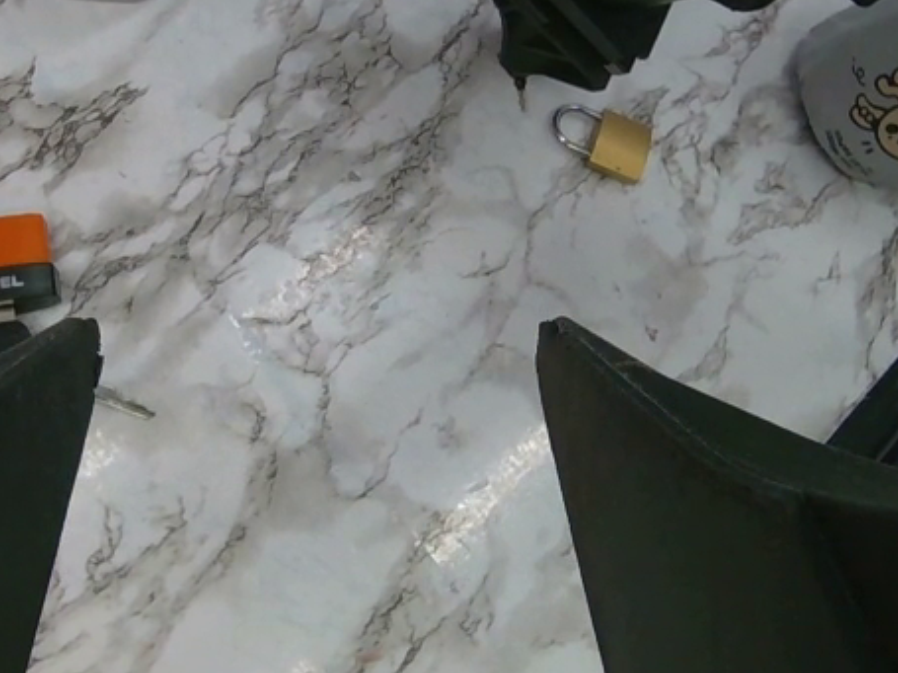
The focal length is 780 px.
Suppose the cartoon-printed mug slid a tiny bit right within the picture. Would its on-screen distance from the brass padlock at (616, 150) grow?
yes
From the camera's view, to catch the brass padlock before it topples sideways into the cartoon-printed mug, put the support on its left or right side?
right
